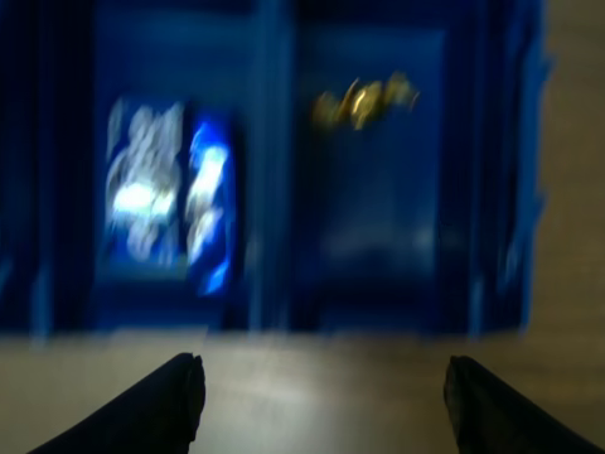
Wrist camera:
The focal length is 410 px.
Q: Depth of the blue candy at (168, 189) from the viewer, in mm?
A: 194 mm
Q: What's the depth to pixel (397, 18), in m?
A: 0.203 m
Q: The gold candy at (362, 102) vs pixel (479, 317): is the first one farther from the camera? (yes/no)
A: Yes
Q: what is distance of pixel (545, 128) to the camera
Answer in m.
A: 0.235 m
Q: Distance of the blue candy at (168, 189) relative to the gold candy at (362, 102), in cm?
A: 10.7 cm
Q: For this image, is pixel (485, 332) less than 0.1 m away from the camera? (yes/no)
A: No
